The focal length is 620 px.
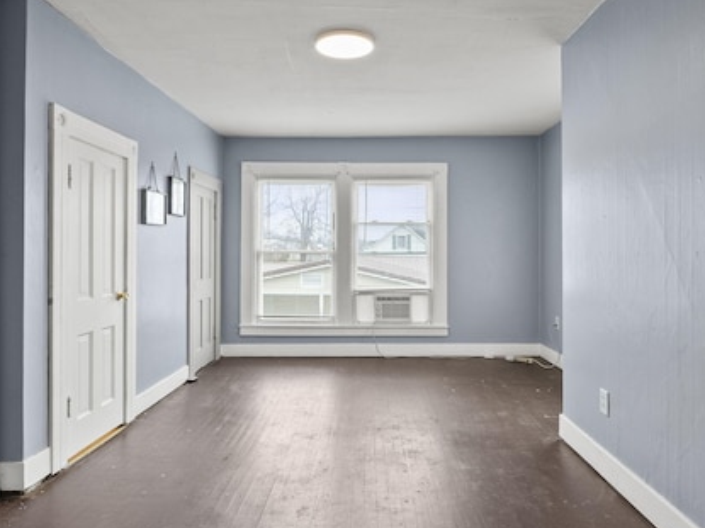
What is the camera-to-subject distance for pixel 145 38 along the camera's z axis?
3805 mm

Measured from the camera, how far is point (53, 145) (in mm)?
3332

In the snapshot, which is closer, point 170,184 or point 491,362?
point 170,184

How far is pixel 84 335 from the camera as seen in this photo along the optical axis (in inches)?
148

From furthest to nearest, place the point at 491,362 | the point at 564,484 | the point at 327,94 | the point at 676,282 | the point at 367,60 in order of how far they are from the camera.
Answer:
the point at 491,362
the point at 327,94
the point at 367,60
the point at 564,484
the point at 676,282

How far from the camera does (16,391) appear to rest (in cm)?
311

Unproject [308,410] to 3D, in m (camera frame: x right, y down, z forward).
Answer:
(-0.33, 1.11, 4.76)

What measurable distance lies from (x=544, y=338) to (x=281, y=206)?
3316 millimetres

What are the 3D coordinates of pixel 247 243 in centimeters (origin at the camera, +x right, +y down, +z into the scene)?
(-119, -23, 707)

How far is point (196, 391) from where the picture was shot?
17.7 ft

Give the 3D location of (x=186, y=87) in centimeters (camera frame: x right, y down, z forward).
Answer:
(-132, -141, 492)

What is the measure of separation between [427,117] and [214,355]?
11.1 ft

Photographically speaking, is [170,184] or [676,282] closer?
[676,282]

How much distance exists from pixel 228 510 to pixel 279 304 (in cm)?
428

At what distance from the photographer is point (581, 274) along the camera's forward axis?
11.9ft

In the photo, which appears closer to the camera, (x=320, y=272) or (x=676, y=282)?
(x=676, y=282)

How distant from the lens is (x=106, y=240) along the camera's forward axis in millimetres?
4038

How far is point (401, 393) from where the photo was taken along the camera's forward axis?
17.4ft

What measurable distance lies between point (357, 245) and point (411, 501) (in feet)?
14.2

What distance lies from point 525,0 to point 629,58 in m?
0.65

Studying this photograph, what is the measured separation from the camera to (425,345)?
703 centimetres

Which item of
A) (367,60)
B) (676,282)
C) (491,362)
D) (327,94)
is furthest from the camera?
(491,362)

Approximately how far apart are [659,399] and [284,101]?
3.87m
